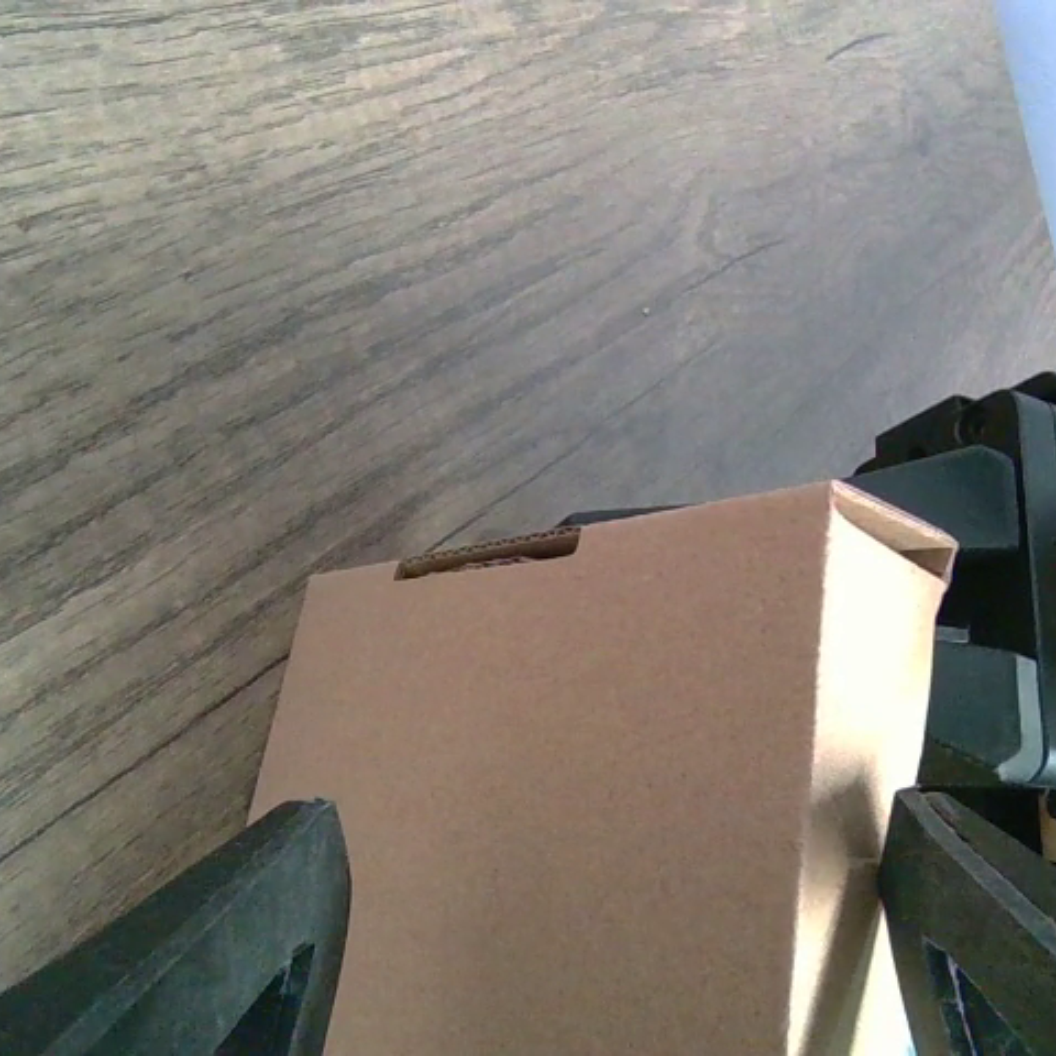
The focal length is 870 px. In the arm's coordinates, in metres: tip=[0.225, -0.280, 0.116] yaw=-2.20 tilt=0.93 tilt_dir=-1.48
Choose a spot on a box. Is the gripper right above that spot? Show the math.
Box: at (612, 749)
Going straight down, the gripper lands at: (614, 849)
Error right in the image ≈ 0.007 m
Error up in the image ≈ 0.010 m
Image right, in the arm's axes = (cos(yaw), sin(yaw)) = (cos(-2.20), sin(-2.20)) = (-0.589, -0.808)
Image up, in the arm's axes = (-sin(yaw), cos(yaw)) = (0.808, -0.589)
Move = error right × image right + error up × image up = 0.007 × (-0.589, -0.808) + 0.010 × (0.808, -0.589) = (0.004, -0.012) m
New position = tip + move = (0.225, -0.280) + (0.004, -0.012) = (0.229, -0.292) m
Distance to move = √(0.004² + (-0.012)²) = 0.013 m
Lined up (within 0.02 m)? 0.013 < 0.02, so yes
